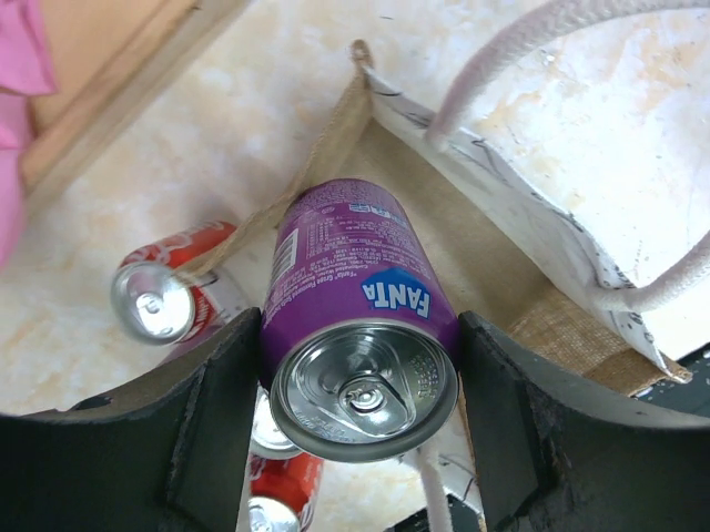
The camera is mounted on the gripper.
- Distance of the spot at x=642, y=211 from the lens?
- 329 millimetres
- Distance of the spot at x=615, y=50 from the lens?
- 302 millimetres
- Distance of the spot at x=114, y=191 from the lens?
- 360 millimetres
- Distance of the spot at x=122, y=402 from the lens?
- 74 millimetres
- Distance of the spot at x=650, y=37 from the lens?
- 298 millimetres
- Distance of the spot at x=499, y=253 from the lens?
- 344 millimetres
